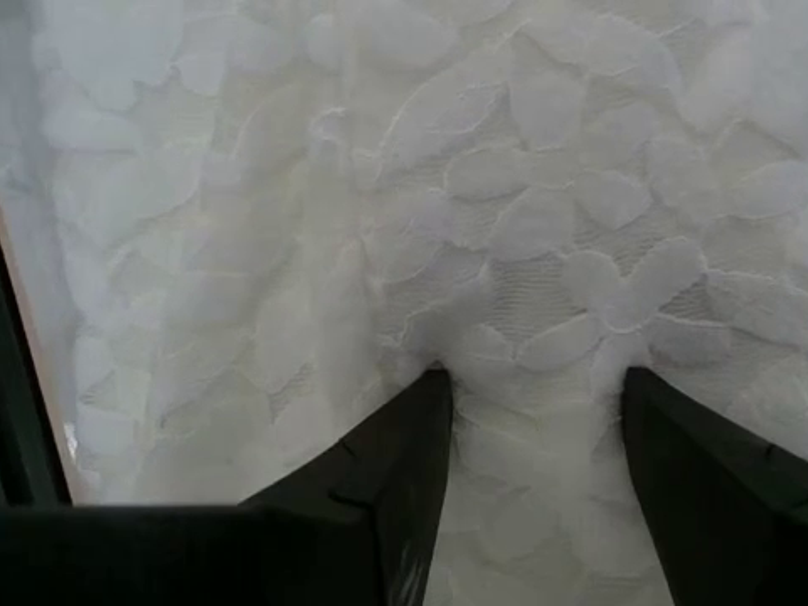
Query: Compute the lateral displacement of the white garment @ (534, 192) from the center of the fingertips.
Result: 2 mm left
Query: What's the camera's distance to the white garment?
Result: about 91 mm
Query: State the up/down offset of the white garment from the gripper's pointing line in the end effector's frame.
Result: 41 mm up
